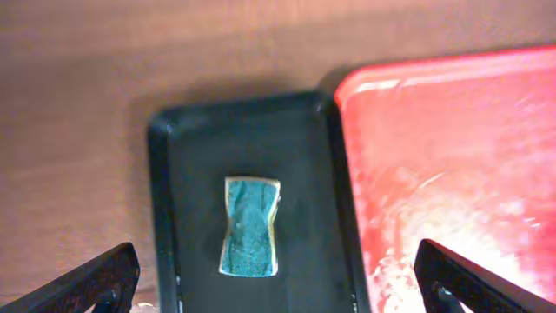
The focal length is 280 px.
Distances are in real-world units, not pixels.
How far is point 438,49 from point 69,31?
0.434 metres

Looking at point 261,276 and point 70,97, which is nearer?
point 261,276

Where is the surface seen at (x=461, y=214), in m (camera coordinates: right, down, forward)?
(0.199, 0.062, 0.304)

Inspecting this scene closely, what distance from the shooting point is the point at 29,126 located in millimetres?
311

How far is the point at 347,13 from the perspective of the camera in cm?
33.6

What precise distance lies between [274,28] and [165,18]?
0.130 meters

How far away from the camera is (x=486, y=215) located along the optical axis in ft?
0.999

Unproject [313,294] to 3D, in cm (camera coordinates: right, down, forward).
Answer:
(3.5, 14.1, 28.8)

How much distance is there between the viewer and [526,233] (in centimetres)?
30.3

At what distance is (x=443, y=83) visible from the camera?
32.2 centimetres

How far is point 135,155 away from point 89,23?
6.71 inches

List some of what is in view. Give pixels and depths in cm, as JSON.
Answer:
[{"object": "sponge", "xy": [252, 227], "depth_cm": 27.0}, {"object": "black tray", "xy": [195, 174], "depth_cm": 30.1}]

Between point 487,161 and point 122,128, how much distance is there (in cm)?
40.8

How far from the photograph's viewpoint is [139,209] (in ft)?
0.983

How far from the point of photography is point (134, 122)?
313 mm

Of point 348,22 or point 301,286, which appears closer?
point 301,286

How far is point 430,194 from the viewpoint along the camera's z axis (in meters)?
0.306
